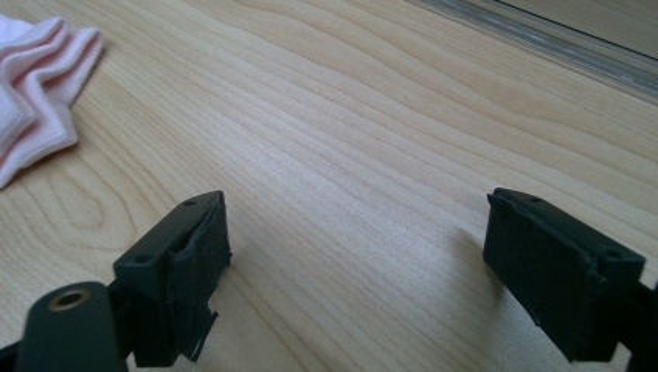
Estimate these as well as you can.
Question: Calculate the distance from point [522, 107] to point [345, 254]. [inches] Round it. Format: JSON
Answer: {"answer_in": 4}

Question: Let me know the depth of point [357, 321]. [inches] Round it. Format: JSON
Answer: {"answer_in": 4}

Question: Depth estimate for point [550, 318], please. [inches] Round it. Format: JSON
Answer: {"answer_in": 3}

